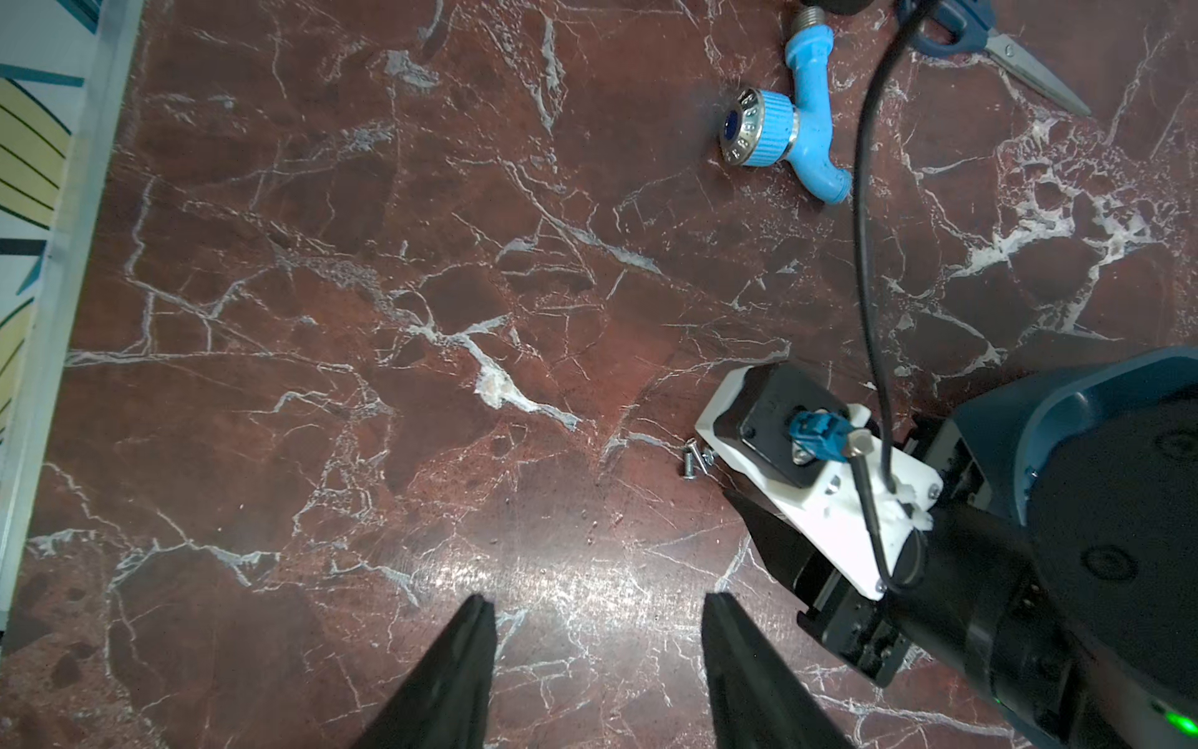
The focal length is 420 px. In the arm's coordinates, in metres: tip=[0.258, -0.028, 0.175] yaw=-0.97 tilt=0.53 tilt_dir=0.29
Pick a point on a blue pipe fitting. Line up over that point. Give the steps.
Blue pipe fitting: at (771, 131)
Spot straight below the gripper: (552, 474)
Error right in the image ≈ 0.122 m
Error up in the image ≈ 0.185 m
Image right, in the arm's axes = (cos(yaw), sin(yaw)) = (cos(-0.97), sin(-0.97)) = (0.565, -0.825)
Image up, in the arm's axes = (-sin(yaw), cos(yaw)) = (0.825, 0.565)
Move = error right * image right + error up * image up = 0.122 * (0.565, -0.825) + 0.185 * (0.825, 0.565) = (0.222, 0.004) m
Goal = tip + move = (0.258, -0.028) + (0.222, 0.004) = (0.480, -0.024) m
Length of the move = sqrt(0.222^2 + 0.004^2) = 0.222 m
Lined up to begin with (within 0.02 m)? 0.222 >= 0.02, so no
